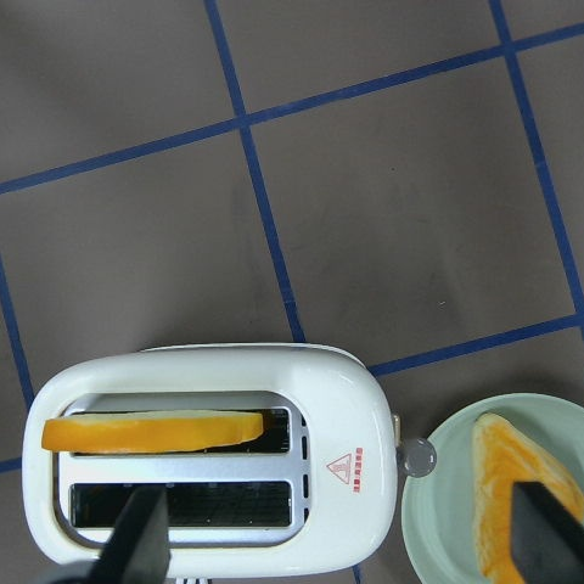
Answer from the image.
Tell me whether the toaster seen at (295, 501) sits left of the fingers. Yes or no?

yes

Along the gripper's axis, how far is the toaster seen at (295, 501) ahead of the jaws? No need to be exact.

16 cm

